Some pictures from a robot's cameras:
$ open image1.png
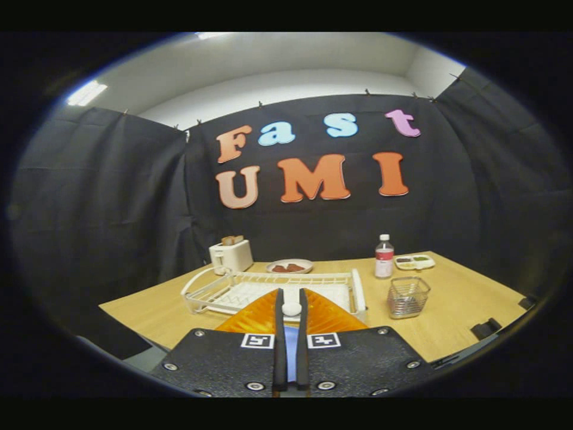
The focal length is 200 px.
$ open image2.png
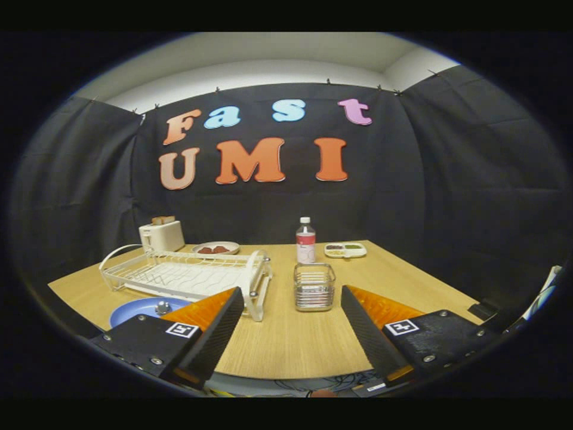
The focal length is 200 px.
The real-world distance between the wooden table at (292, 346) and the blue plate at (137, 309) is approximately 31.5 cm.
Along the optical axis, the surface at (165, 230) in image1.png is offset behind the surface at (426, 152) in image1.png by 19.5 cm.
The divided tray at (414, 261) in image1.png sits 64.7 cm from the camera.
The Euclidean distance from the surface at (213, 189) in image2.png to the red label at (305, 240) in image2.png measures 55.6 cm.
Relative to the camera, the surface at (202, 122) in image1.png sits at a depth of 108.4 cm.
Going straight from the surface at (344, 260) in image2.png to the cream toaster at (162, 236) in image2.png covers 68.5 cm.
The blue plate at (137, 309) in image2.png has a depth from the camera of 26.3 cm.
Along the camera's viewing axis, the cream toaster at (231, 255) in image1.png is 73.7 cm out.
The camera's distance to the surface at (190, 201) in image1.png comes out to 106.0 cm.
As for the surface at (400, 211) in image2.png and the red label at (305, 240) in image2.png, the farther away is the surface at (400, 211) in image2.png.
